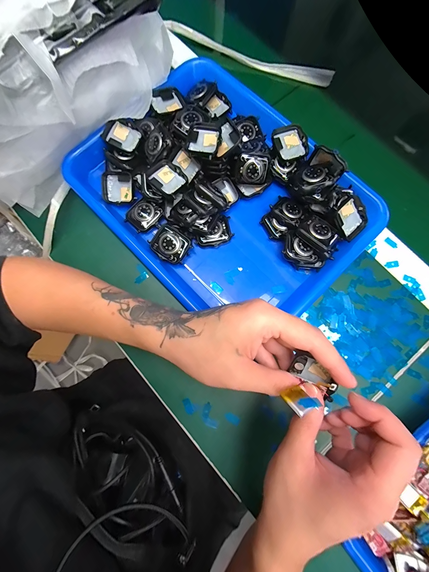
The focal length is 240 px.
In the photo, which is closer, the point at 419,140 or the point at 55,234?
the point at 55,234

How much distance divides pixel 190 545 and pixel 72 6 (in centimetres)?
59.6

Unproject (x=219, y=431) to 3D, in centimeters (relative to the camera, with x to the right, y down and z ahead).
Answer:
(0.5, 16.0, 26.0)

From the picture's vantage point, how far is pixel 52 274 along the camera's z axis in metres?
0.23

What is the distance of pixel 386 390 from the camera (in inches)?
10.34

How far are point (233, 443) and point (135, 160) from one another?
358 mm

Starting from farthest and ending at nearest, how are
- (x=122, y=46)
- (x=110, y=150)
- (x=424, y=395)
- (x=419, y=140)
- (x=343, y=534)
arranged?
1. (x=419, y=140)
2. (x=110, y=150)
3. (x=424, y=395)
4. (x=122, y=46)
5. (x=343, y=534)

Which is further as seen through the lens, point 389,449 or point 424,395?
point 424,395

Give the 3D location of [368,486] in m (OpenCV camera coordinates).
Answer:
(0.099, 0.129, 0.152)

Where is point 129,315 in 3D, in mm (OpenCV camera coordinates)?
(-72, 25, 200)

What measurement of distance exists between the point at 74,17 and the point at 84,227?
0.20 m

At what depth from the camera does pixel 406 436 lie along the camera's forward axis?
156mm

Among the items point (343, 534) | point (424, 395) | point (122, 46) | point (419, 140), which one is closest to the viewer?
point (343, 534)

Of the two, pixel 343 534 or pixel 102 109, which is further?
pixel 102 109

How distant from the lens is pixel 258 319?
0.550ft

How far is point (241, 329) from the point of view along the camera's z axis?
16.9 centimetres

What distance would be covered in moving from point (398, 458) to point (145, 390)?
351 mm

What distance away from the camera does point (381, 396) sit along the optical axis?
26.2cm

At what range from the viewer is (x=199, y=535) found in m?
0.34

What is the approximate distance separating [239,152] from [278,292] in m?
0.17

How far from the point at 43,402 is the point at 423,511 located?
40.5cm

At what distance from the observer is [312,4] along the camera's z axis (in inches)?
48.14

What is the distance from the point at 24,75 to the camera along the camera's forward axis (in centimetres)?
20.9
